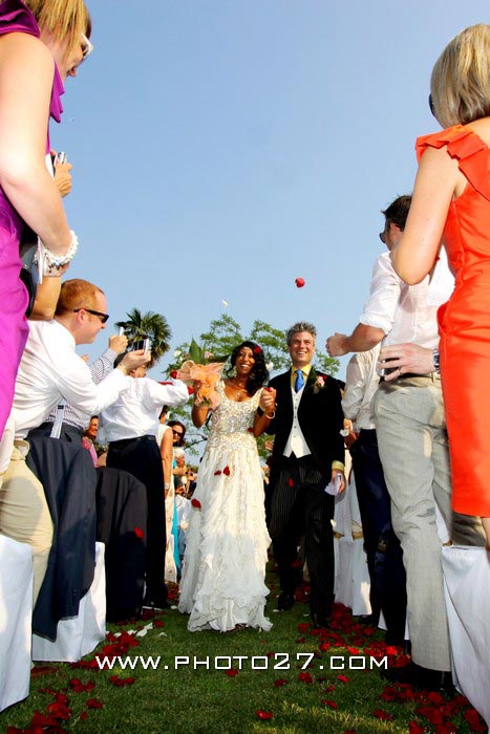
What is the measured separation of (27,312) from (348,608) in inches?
226

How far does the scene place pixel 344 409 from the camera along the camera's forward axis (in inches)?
229

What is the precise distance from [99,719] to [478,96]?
115 inches

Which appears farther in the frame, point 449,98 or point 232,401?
point 232,401

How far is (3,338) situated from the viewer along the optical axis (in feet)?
5.29

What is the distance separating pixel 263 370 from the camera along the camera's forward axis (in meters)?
6.69

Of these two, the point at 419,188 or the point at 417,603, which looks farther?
the point at 417,603

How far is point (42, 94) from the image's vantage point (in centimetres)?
168

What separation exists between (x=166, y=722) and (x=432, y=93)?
279cm

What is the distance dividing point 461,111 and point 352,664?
3190mm

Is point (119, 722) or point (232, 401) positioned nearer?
point (119, 722)

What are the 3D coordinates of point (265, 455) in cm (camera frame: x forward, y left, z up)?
(3017, -99, -420)

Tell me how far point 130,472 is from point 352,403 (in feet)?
8.31

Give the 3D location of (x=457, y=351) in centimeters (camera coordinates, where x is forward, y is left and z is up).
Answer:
(185, -62, 4)

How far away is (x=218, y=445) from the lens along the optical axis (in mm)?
6227

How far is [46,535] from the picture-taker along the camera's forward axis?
3.25 meters

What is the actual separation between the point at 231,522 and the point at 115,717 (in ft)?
9.66

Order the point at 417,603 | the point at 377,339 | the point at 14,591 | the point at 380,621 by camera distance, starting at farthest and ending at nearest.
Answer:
the point at 380,621
the point at 377,339
the point at 417,603
the point at 14,591

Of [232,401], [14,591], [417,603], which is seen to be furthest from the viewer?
[232,401]

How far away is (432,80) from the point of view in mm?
2299

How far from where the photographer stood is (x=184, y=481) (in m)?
14.1

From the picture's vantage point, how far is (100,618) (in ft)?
15.0

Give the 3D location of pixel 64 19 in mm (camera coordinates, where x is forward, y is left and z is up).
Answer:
(2062, 584, 1125)
